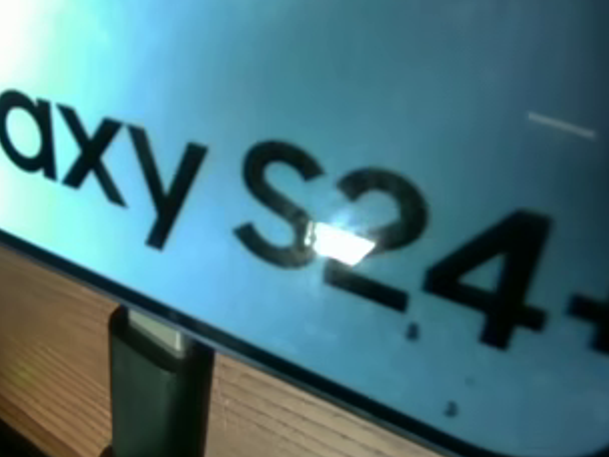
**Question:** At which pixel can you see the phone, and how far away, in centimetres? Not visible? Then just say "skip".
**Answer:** (337,105), 3.9 cm

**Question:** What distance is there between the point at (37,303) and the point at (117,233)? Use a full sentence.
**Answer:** A straight line from the point at (37,303) to the point at (117,233) would be 32.7 cm long.

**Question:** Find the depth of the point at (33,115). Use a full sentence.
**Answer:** In camera coordinates, the point at (33,115) has a depth of 5.0 cm.

